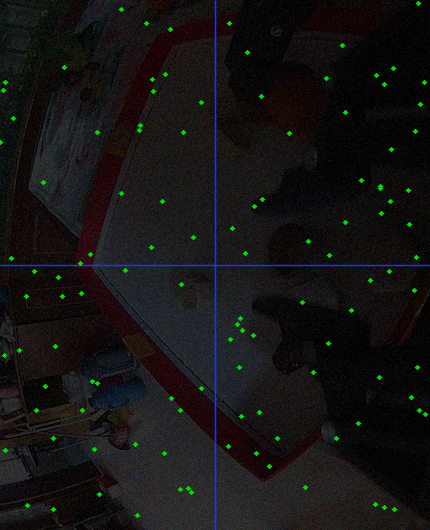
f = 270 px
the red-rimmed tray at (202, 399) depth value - 16.7 centimeters
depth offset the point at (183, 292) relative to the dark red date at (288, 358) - 4.5 centimeters
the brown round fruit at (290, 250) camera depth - 11.9 centimeters
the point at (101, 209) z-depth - 24.8 centimeters
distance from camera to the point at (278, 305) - 10.2 centimeters
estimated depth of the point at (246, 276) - 16.0 centimeters
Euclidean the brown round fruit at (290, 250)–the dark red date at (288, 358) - 5.5 centimeters
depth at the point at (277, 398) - 14.5 centimeters
